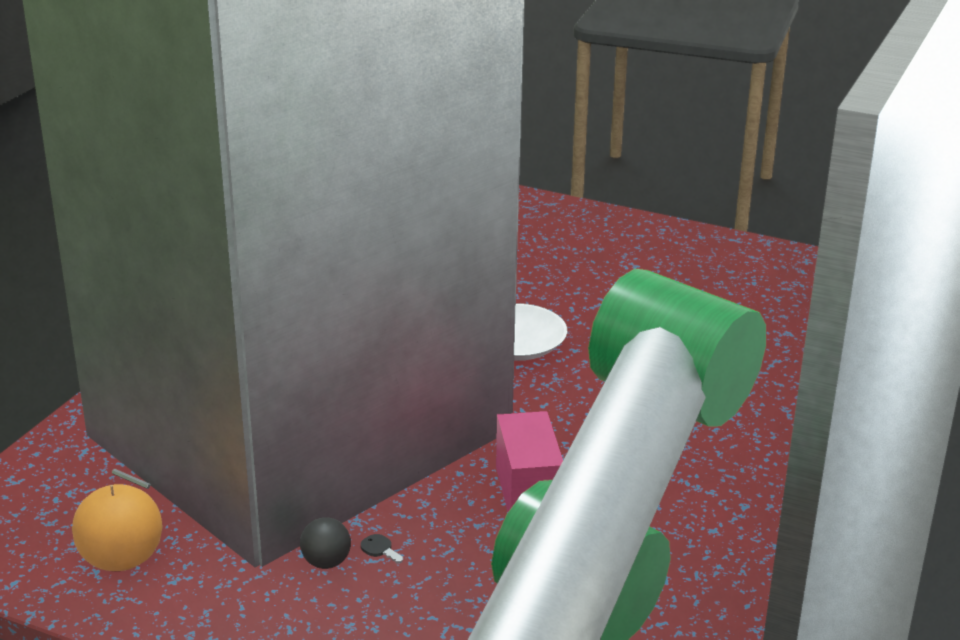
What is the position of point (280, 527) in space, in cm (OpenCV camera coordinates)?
(-17.4, 18.1, 130.2)

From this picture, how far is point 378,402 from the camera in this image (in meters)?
1.332

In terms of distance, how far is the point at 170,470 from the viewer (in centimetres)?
136.1

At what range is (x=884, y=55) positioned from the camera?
0.792 meters

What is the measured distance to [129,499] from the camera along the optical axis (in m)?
1.275

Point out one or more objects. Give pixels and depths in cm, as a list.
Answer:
- block [525, 453]: 135.2 cm
- key [379, 547]: 132.4 cm

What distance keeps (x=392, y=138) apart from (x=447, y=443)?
338 mm

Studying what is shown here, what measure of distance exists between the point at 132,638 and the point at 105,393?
0.894 feet

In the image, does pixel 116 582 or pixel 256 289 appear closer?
pixel 256 289

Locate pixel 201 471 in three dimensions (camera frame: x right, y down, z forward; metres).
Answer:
(-0.245, 0.133, 1.315)

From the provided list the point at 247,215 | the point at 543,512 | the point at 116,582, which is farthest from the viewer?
the point at 116,582

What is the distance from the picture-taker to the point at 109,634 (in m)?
1.229

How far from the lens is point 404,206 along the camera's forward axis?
49.62 inches

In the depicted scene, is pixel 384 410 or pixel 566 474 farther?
pixel 384 410

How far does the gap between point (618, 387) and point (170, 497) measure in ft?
1.884

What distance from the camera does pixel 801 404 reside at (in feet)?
2.666

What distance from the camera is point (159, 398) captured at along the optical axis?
132.6 cm

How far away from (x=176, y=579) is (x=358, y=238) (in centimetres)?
33.7
